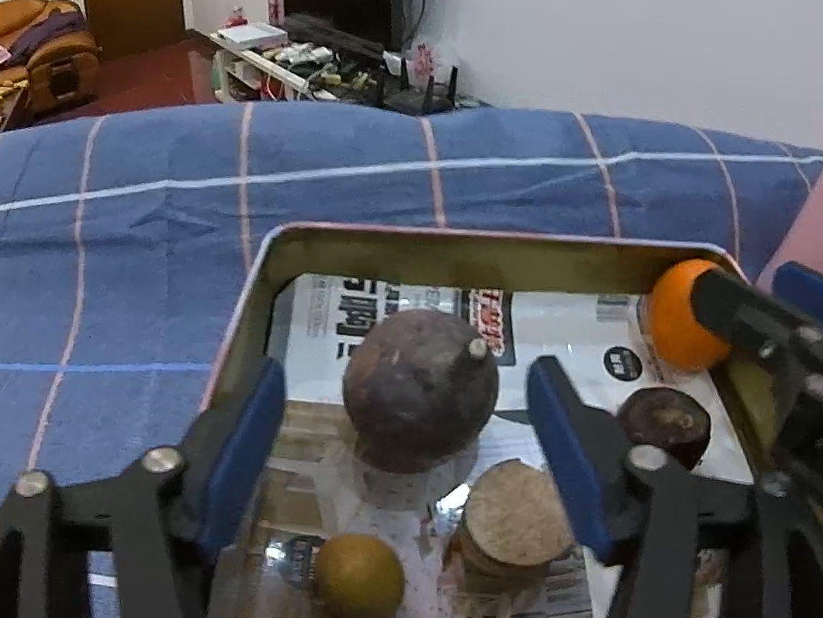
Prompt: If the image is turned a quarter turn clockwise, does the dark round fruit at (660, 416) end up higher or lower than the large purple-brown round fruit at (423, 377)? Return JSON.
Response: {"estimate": "lower"}

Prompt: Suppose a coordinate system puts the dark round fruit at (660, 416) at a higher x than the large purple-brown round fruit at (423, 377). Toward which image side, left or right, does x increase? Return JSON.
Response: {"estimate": "right"}

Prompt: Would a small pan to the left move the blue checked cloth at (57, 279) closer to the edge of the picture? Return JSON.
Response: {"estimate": "no"}

